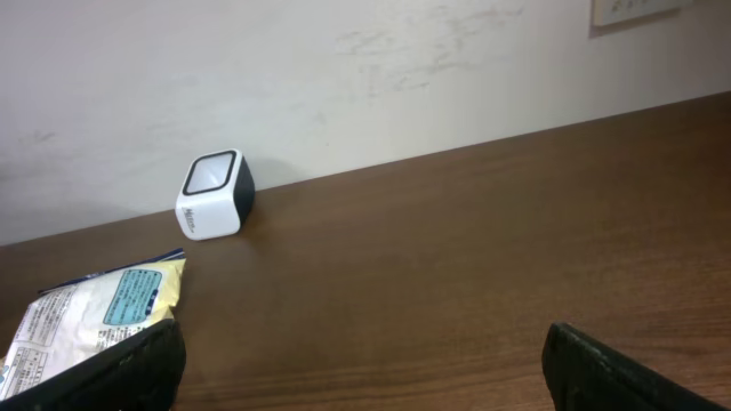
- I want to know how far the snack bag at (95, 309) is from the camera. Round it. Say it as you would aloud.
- Thirty-four centimetres
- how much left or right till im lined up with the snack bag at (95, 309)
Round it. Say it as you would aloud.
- Left by twenty-four centimetres
